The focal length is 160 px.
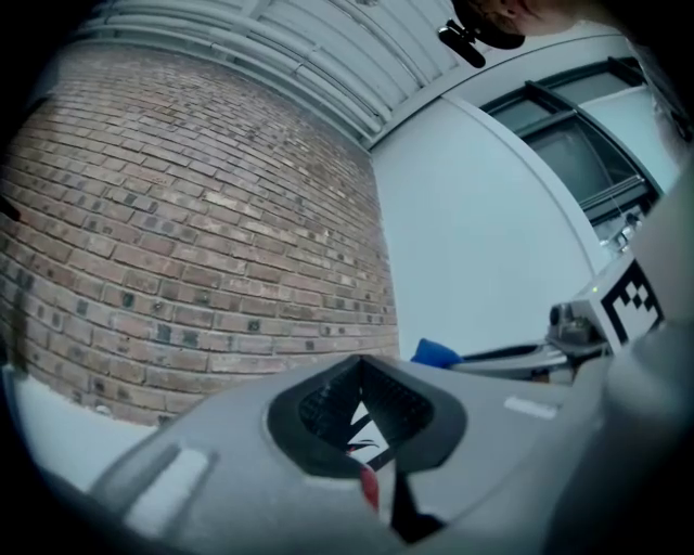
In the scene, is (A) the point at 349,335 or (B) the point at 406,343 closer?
(A) the point at 349,335

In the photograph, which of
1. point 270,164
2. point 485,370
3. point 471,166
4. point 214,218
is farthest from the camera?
point 471,166

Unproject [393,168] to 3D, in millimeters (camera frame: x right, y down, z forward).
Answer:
(364, -947, 1282)

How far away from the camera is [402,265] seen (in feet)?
3.32

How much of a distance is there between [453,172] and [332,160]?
2.720ft

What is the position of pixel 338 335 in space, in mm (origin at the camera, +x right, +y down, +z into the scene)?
(-53, 246, 635)

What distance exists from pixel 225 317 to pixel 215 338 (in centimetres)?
6.6

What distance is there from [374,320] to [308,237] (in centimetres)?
51.0

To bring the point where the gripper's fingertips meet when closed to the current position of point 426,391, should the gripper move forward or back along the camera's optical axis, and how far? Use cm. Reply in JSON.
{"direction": "back", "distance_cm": 5.4}

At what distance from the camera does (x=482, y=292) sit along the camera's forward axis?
661 mm

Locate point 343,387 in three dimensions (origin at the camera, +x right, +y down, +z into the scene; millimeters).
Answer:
(-5, 63, 80)

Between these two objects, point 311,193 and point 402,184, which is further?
point 402,184

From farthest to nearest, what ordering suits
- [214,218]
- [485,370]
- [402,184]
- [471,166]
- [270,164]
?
[402,184] > [471,166] > [270,164] > [214,218] > [485,370]

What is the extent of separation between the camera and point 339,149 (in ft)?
3.78

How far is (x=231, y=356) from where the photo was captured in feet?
1.20

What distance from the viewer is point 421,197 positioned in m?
1.02

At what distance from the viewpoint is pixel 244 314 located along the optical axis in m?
0.43

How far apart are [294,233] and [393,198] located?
35.46 inches

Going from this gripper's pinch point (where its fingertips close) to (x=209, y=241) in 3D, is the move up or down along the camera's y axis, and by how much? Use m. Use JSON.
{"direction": "up", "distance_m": 0.157}

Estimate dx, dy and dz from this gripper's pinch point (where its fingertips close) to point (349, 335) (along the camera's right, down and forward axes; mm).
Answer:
(-18, 207, 562)

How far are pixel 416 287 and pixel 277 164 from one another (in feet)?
3.27

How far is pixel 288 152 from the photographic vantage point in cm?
74.5

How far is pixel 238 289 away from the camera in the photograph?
1.423ft

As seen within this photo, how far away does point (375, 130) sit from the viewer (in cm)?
125.4

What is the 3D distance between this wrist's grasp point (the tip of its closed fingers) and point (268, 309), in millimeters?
466

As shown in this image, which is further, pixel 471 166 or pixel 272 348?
pixel 471 166

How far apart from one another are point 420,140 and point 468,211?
89.5 cm
